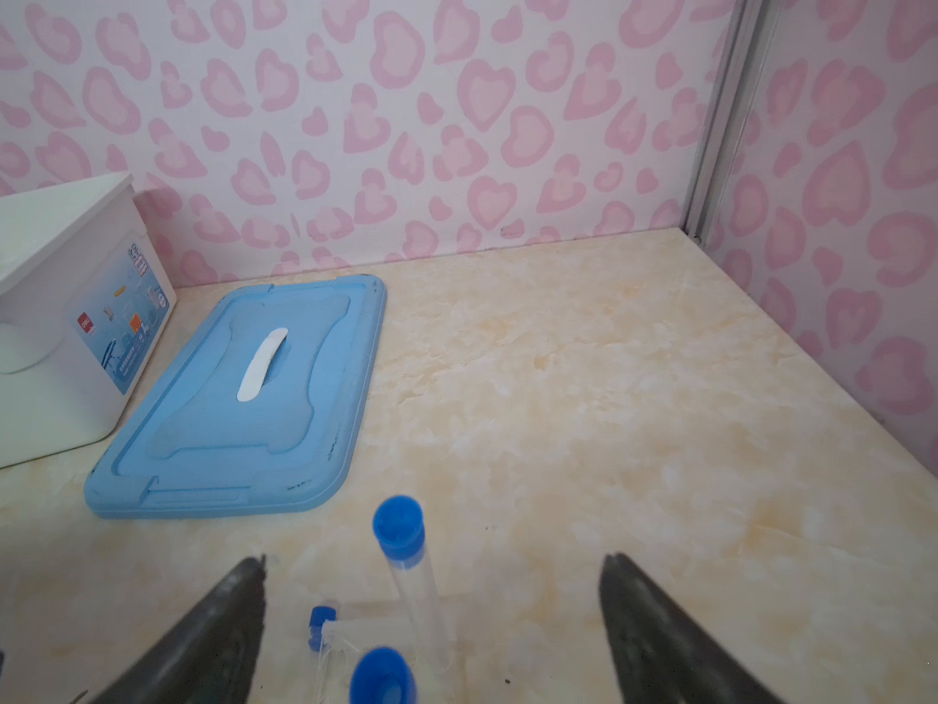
Query: In this view, is the white bin @ x=26, y=299 located to the left of the fingertips?
Result: Yes.
Query: Left or right: which way does the blue lid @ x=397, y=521 travel to reach the white bin @ x=26, y=299 in this shot?
Result: Left.
Query: Judging by the image, which way, down or up, should the blue lid go to reach the white bin @ x=26, y=299?
Result: Up.
Query: Depth from the camera, the white bin @ x=26, y=299 as reference: is the blue lid farther or closer?
Result: Closer.
